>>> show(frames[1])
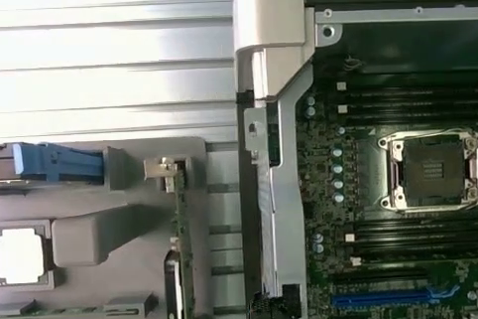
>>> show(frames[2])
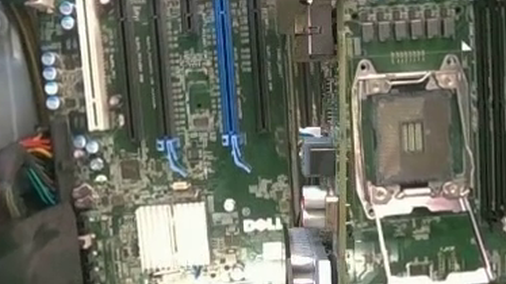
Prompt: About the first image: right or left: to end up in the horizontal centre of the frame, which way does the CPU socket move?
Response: left

